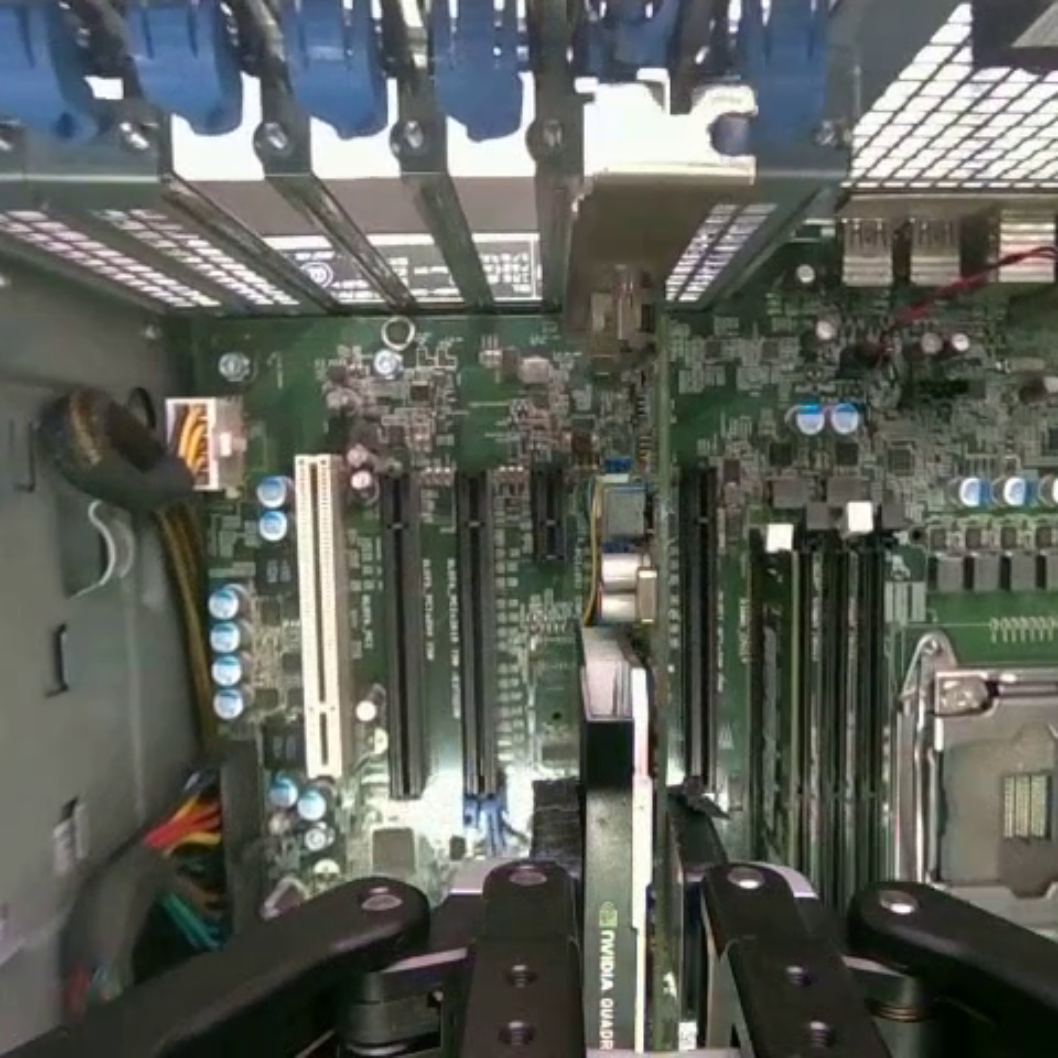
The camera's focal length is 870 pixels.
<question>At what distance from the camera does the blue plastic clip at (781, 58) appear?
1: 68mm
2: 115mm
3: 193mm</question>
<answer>2: 115mm</answer>
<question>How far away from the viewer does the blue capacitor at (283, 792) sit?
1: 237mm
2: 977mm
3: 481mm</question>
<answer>1: 237mm</answer>
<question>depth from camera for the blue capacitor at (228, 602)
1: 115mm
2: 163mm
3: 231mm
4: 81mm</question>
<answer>3: 231mm</answer>
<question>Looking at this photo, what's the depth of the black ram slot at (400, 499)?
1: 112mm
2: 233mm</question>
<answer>2: 233mm</answer>
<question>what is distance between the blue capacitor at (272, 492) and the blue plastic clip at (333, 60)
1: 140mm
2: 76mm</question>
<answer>1: 140mm</answer>
